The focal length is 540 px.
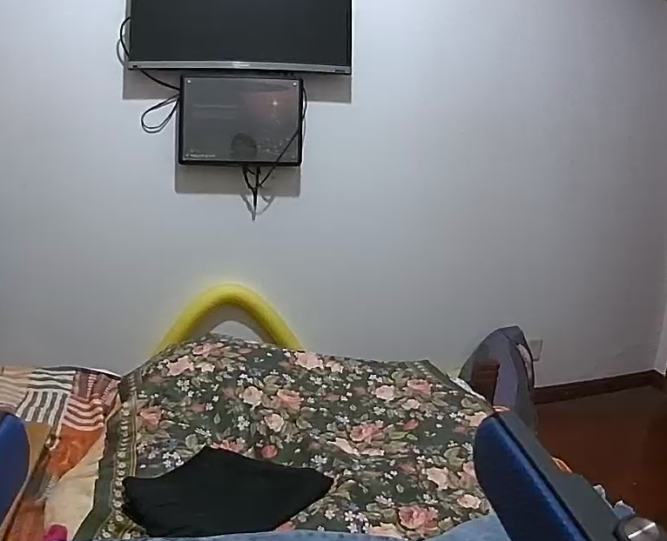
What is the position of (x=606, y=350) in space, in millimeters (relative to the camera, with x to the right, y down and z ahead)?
(1316, 378, 2302)

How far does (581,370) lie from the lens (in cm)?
228.6

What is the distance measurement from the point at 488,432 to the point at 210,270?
173.8 centimetres

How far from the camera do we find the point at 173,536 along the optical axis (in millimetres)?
601

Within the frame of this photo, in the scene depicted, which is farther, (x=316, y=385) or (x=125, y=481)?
(x=316, y=385)

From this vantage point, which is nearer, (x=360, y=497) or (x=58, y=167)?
(x=360, y=497)

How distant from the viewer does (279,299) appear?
186.8 cm

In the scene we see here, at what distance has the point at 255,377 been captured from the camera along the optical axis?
0.996 m

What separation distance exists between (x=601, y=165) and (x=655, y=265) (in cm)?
62.3

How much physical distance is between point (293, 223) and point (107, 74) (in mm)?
810

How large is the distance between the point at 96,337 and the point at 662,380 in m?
2.630

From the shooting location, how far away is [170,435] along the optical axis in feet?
2.777

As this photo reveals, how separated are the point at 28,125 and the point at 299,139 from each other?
92.0 centimetres

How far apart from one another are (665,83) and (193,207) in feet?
7.333

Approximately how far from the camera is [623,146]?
6.880 ft

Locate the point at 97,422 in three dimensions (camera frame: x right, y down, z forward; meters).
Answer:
(-0.508, 0.339, 1.058)

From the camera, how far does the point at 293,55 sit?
162.8 centimetres

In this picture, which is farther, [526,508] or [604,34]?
[604,34]

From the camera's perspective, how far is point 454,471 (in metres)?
0.785

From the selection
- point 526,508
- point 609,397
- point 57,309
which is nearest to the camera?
point 526,508

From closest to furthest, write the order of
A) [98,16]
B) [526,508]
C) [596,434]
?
[526,508] < [98,16] < [596,434]

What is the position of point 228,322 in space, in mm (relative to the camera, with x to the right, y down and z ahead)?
(-361, 180, 1820)

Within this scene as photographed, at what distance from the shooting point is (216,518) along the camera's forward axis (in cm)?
63.9
